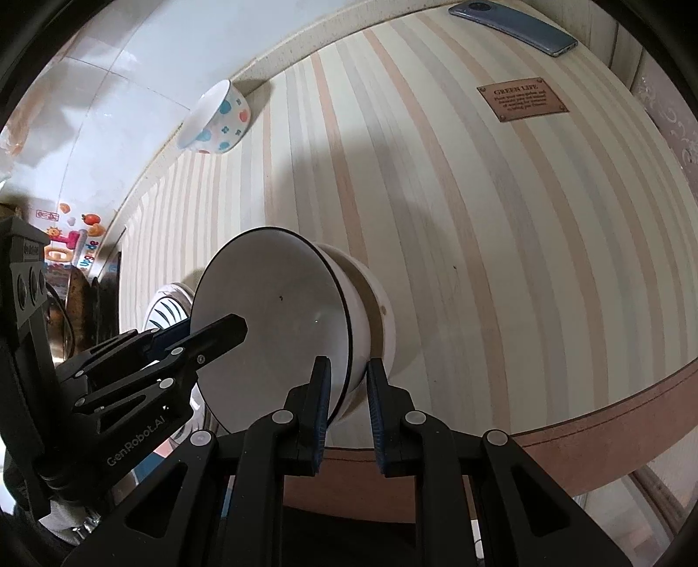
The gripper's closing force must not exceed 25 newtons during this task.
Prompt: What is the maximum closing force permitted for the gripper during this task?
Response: 25 newtons.

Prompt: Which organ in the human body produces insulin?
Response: The pancreas.

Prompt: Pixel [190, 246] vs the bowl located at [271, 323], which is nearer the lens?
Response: bowl located at [271, 323]

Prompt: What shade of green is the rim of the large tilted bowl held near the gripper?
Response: The rim is not green; it is black.

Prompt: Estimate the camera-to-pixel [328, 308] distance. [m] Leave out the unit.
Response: 0.172

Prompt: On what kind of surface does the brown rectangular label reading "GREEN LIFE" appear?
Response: On the striped tabletop covering.

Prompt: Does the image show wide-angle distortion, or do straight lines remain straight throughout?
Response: It shows wide-angle distortion.

